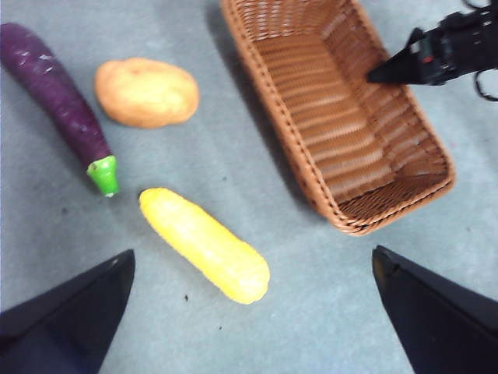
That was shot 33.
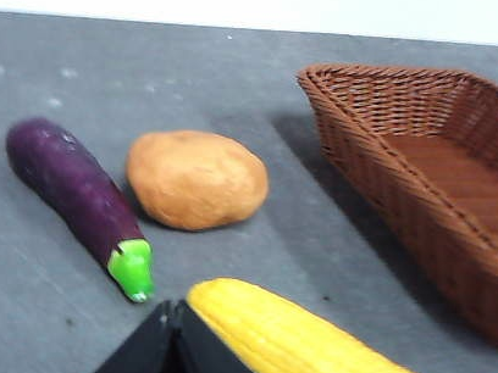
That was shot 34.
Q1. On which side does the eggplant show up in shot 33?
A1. Left.

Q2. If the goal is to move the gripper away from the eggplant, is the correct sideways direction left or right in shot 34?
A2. Right.

